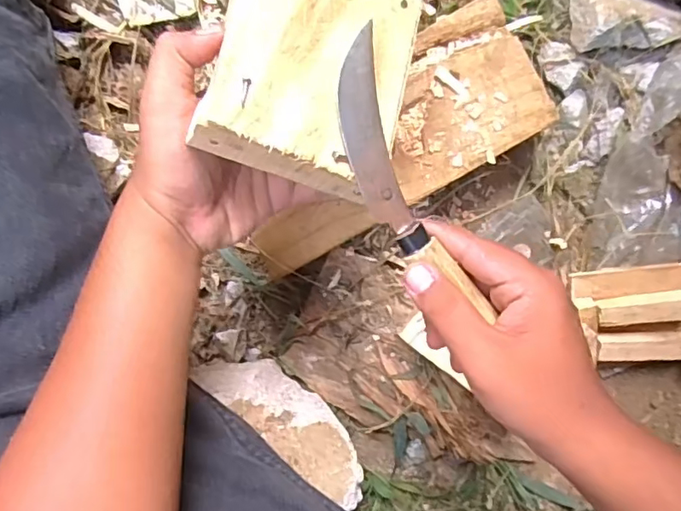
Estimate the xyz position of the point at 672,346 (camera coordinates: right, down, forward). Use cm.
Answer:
(30.3, 8.4, 50.7)

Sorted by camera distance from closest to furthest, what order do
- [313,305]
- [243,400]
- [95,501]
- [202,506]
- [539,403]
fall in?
1. [95,501]
2. [539,403]
3. [202,506]
4. [243,400]
5. [313,305]

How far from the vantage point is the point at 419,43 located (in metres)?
0.46

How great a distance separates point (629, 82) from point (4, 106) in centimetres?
49.5

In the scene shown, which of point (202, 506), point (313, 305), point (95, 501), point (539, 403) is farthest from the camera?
point (313, 305)

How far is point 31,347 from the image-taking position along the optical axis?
31.8 centimetres

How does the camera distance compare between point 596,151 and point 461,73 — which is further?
point 596,151

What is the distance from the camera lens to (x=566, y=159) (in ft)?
1.70

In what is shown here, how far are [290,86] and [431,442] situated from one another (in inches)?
14.12

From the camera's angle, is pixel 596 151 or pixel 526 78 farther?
pixel 596 151

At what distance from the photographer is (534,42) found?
50.4cm

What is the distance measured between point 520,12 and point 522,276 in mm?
322

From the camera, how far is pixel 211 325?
53.1cm

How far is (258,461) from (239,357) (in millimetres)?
169

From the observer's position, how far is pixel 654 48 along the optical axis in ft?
1.63

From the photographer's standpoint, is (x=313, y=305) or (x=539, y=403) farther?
(x=313, y=305)

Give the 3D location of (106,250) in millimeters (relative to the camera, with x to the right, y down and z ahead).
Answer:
(-127, -3, 306)

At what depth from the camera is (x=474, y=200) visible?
52.3cm

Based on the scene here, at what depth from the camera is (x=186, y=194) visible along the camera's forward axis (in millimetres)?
317

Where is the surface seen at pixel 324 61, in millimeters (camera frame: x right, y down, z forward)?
(-8, -104, 306)

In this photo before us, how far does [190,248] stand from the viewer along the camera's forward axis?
1.082 feet

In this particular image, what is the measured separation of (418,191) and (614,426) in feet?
0.79

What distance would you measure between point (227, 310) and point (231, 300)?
1.2cm
